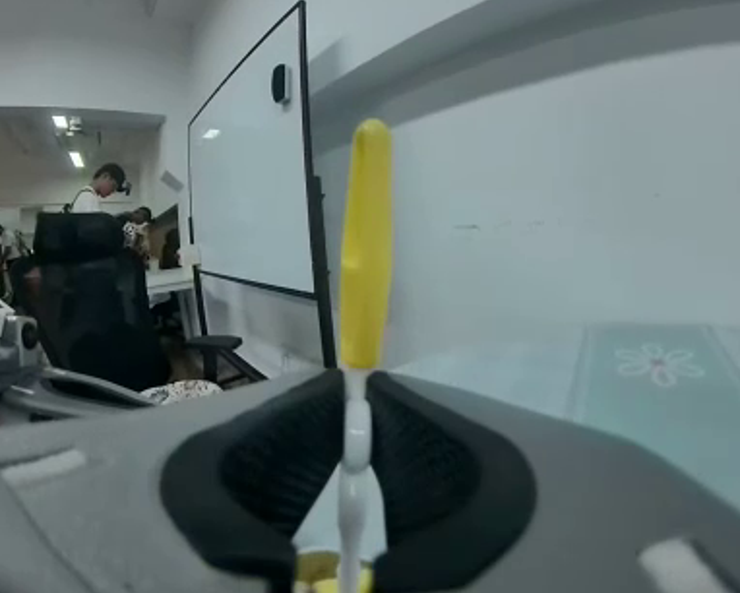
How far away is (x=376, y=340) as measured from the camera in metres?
0.101

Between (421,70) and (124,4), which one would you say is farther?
(124,4)

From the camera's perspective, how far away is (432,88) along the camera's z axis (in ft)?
2.546

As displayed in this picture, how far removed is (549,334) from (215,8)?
3.082 meters

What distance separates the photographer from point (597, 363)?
0.497m

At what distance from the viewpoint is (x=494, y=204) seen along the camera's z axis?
752mm

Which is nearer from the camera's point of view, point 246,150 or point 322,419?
point 322,419

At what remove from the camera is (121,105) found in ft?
5.757

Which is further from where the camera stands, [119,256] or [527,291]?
[119,256]

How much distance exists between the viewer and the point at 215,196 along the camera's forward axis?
129.5 centimetres

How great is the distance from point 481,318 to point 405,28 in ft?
2.924

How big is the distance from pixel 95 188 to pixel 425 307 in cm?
232.8

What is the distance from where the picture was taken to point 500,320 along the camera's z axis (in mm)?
818

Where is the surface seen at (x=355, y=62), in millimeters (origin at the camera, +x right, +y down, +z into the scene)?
(-42, -758, 760)

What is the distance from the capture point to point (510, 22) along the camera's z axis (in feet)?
1.724

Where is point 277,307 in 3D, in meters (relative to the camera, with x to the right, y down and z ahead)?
(-0.556, 0.076, 1.752)

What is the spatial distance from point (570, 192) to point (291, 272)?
2.694 ft
